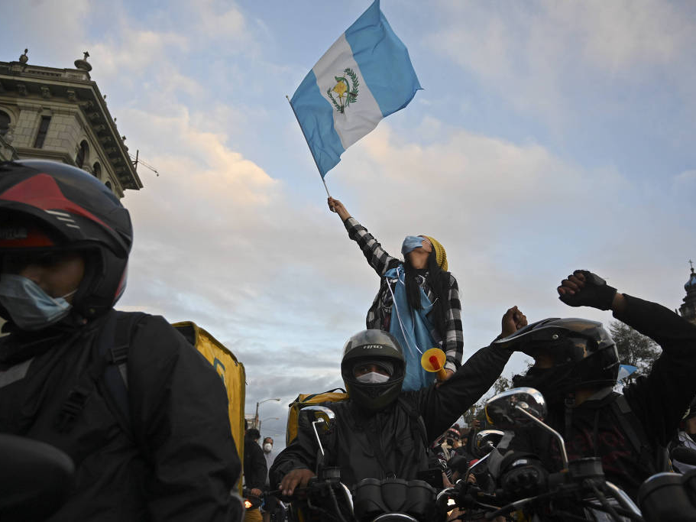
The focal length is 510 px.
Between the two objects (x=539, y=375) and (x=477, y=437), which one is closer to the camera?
(x=477, y=437)

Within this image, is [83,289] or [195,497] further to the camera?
[83,289]

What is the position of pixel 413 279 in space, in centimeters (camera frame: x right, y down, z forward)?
(61, 17, 474)

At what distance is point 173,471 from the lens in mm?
1387

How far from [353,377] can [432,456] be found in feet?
2.36

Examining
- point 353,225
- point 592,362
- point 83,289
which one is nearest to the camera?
point 83,289

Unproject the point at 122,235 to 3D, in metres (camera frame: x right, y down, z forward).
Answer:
(-0.79, -0.09, 1.81)

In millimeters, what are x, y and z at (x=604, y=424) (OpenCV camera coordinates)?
(1325, 843, 2608)

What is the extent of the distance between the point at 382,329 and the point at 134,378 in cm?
351

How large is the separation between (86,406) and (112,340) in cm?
22

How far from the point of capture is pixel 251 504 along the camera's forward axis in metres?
7.77

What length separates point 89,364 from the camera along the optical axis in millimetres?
1542

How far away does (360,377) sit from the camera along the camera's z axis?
3458mm

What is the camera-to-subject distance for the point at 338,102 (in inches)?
252

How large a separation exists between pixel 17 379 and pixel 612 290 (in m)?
2.59

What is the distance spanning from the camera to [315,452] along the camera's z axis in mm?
3337

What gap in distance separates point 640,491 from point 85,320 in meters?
1.73

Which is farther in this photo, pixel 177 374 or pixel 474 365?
pixel 474 365

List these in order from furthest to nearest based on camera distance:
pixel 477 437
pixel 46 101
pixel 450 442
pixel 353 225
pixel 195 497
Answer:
pixel 46 101, pixel 450 442, pixel 353 225, pixel 477 437, pixel 195 497

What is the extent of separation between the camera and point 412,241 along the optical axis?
4.93 meters

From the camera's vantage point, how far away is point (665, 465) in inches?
99.1

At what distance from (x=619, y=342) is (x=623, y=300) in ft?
141

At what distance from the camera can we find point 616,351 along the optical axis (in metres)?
2.64
